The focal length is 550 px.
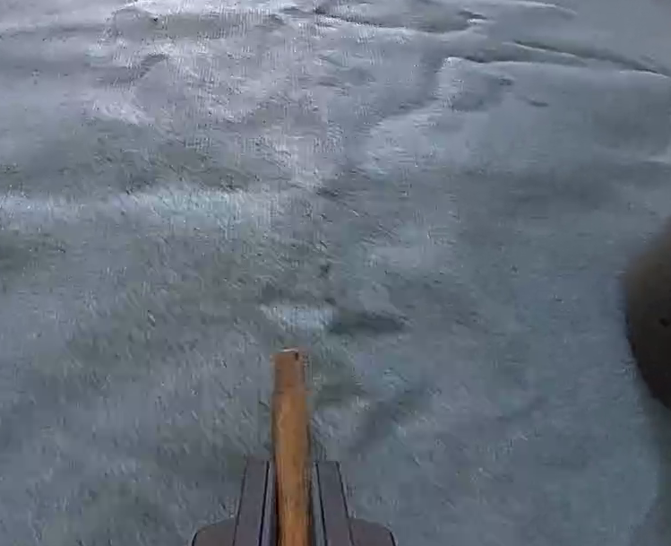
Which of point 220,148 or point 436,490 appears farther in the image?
point 220,148

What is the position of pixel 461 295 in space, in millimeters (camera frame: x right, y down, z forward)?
(37, 6, 160)

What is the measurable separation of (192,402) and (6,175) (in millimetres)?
101

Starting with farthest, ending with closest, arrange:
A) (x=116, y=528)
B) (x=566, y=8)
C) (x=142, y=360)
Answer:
(x=566, y=8), (x=142, y=360), (x=116, y=528)

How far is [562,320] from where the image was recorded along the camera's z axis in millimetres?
162

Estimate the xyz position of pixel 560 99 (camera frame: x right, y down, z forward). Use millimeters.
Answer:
(99, -78, 221)

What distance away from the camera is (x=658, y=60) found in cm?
27.0

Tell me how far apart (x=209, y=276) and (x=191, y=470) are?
53mm

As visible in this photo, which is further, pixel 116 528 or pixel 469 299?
pixel 469 299

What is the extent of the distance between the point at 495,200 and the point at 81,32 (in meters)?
0.178

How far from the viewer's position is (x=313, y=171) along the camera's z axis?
0.174m

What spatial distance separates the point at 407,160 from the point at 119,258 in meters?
0.098

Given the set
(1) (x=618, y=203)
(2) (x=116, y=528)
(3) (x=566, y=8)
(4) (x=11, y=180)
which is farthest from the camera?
(3) (x=566, y=8)

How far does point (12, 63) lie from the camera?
18.5cm

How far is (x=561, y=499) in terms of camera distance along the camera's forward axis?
5.23 inches

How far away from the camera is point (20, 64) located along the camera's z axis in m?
0.185

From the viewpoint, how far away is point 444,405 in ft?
0.464

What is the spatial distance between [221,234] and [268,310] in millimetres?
28

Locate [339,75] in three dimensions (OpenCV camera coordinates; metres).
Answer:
(0.002, -0.076, 0.202)

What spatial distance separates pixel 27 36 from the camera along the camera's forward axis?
0.640ft

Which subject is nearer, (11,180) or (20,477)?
(20,477)

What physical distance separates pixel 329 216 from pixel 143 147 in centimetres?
6.5

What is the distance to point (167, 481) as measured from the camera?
11.9cm
